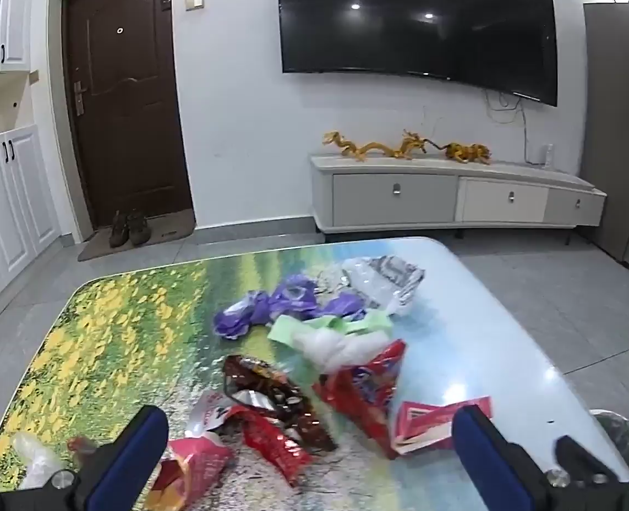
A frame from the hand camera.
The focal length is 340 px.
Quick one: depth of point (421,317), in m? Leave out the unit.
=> 0.35
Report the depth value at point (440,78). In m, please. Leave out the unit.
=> 1.43
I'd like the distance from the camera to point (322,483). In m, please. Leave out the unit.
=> 0.19
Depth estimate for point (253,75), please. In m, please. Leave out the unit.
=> 1.40
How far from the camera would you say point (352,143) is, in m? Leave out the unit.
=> 1.49
